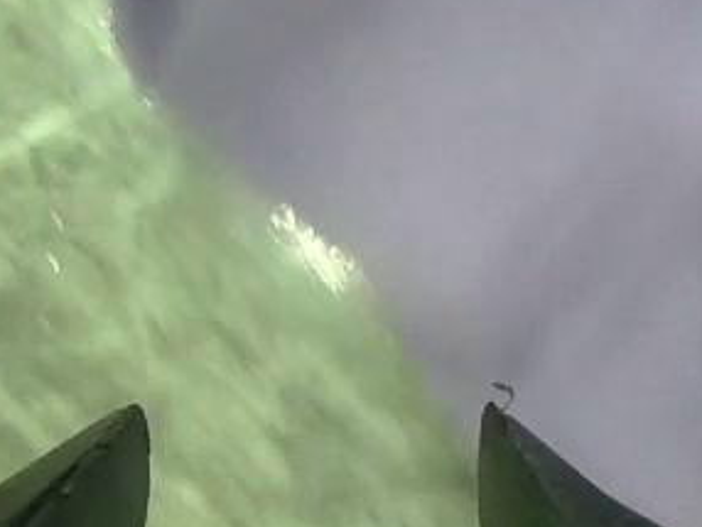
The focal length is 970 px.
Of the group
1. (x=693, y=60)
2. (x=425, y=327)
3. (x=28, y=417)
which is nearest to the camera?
(x=693, y=60)

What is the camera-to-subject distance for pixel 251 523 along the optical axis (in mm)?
237

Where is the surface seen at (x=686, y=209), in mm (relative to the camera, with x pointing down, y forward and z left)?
(-11, 203, -70)

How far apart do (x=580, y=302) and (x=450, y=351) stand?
3.1 centimetres

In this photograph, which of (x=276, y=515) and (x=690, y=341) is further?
(x=276, y=515)

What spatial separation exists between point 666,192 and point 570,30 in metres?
0.04

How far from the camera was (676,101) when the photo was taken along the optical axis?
201 millimetres

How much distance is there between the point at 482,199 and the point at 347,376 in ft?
0.17

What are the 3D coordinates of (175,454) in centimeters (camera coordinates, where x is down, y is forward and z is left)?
(4.8, 24.0, 4.4)

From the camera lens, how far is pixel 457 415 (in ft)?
0.72

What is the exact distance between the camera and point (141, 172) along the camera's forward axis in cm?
23.2

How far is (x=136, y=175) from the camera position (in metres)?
0.23

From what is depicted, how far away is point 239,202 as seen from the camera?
22.7 centimetres

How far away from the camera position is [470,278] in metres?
0.22

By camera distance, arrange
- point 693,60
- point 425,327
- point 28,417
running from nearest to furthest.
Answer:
point 693,60 < point 425,327 < point 28,417

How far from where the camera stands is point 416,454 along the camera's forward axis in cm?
22.4

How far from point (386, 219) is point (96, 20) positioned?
0.274 ft

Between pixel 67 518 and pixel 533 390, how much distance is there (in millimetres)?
132

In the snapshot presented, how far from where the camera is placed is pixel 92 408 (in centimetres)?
24.4

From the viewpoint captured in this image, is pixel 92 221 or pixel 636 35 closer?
pixel 636 35

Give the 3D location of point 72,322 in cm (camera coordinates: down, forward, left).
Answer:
(1.5, 24.2, 7.0)

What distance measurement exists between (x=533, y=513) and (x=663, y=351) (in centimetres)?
11.7

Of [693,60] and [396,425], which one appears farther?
[396,425]
